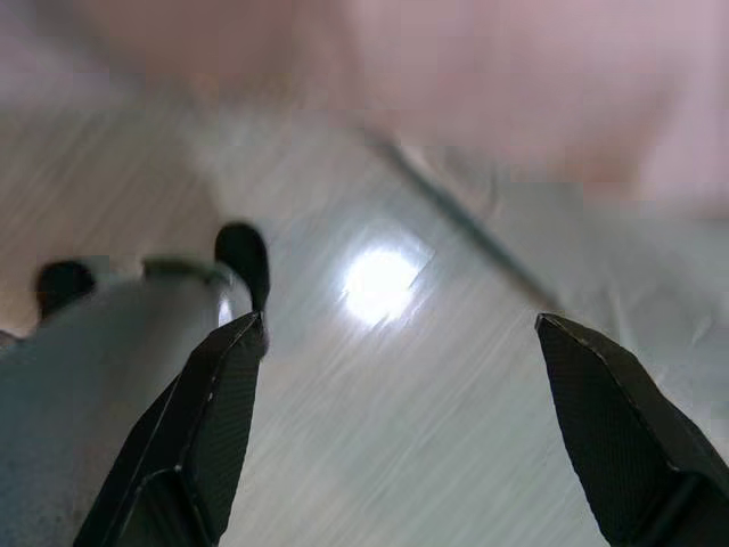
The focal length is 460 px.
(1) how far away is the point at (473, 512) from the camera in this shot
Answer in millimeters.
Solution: 670 mm
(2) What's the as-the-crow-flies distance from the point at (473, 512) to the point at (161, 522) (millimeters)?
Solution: 708 mm
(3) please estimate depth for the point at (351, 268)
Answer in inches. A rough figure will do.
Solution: 24 in
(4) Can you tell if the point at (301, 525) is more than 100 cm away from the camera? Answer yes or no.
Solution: No
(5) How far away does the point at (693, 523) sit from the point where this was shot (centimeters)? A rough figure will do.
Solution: 6 cm
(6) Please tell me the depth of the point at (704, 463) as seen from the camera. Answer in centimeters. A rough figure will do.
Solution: 6 cm
